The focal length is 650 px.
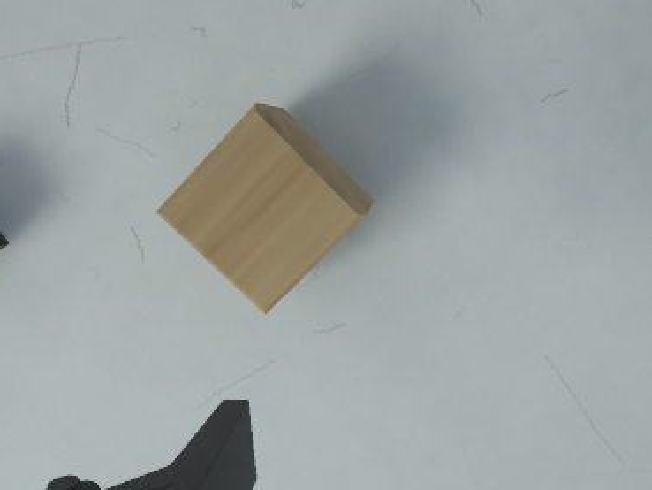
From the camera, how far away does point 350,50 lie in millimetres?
210

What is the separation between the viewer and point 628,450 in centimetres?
21.9

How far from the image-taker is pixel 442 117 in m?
0.209

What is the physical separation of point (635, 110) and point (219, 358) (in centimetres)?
16.3

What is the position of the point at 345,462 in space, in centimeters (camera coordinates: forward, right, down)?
(23.4, 0.7, 8.0)

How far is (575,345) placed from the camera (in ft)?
0.707

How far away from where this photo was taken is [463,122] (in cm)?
20.9

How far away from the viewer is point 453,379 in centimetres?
22.3

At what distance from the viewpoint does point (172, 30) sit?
0.216 m

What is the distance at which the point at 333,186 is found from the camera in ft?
0.581

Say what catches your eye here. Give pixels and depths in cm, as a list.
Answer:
- cube (265, 206): 18.0 cm

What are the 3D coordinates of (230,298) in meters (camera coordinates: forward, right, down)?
(0.229, -0.032, 0.019)
